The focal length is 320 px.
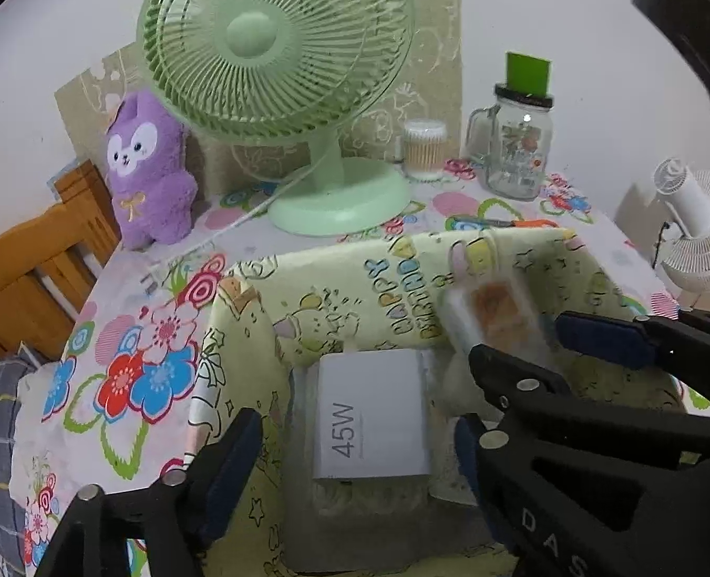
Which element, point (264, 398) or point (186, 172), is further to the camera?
point (186, 172)

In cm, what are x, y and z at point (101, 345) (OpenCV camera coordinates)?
(-27.0, 5.0, 26.2)

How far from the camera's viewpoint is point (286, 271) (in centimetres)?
15.6

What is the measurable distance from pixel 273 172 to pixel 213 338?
379 mm

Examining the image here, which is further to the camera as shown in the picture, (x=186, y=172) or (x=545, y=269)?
(x=186, y=172)

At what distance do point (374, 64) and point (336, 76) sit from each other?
3.0cm

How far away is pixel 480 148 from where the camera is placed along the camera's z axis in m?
0.392

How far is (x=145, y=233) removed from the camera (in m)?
0.359

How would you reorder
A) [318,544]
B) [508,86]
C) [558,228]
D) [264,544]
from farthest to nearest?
[508,86] → [558,228] → [318,544] → [264,544]

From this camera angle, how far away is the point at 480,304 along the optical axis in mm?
156

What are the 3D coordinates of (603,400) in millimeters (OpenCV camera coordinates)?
(130, 54, 124)

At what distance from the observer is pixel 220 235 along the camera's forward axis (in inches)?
14.36

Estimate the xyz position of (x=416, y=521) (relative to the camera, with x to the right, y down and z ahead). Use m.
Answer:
(0.033, 0.123, 0.137)

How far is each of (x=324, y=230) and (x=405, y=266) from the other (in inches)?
7.39

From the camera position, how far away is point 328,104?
222 mm

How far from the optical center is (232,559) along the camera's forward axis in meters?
0.074

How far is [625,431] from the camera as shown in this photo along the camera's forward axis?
0.152 feet

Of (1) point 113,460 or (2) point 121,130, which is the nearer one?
(1) point 113,460

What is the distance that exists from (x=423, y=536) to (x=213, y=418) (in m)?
0.126

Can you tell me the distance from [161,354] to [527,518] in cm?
28.9

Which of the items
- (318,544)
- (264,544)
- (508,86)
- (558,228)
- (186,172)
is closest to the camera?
(264,544)

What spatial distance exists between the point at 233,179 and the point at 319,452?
0.440 metres

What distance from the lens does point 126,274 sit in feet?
1.131
